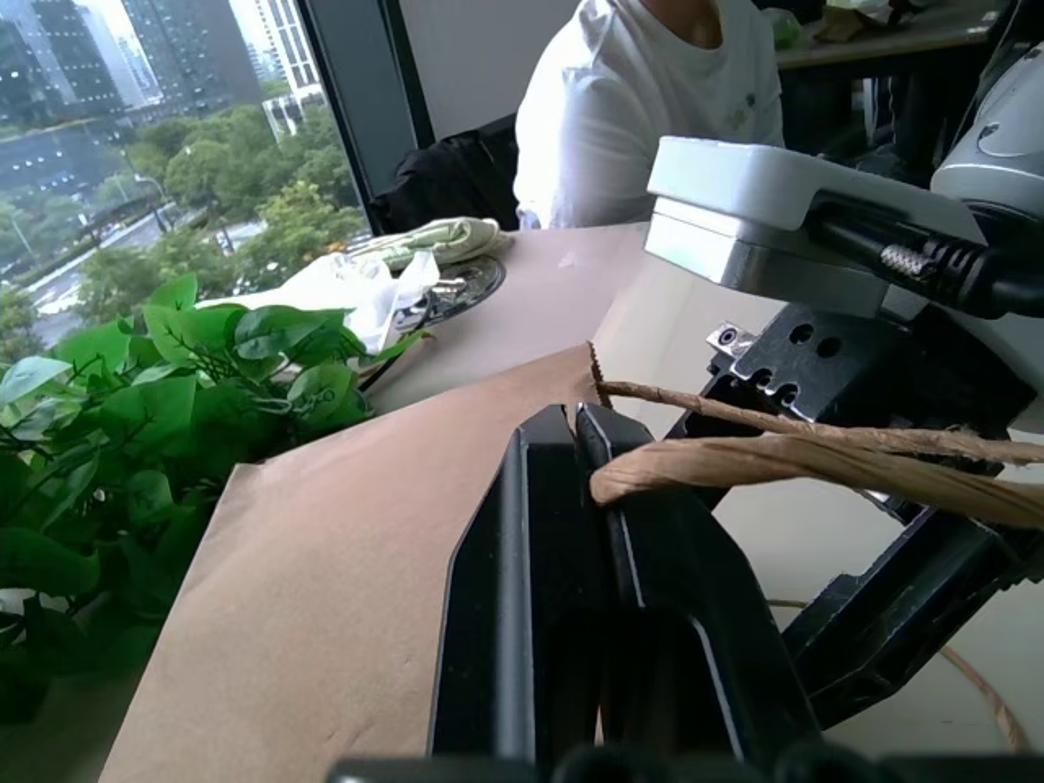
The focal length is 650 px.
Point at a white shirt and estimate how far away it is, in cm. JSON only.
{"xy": [653, 84], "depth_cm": 79.5}
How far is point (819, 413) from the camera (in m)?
0.128
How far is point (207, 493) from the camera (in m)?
0.370
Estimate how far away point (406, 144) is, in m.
0.950
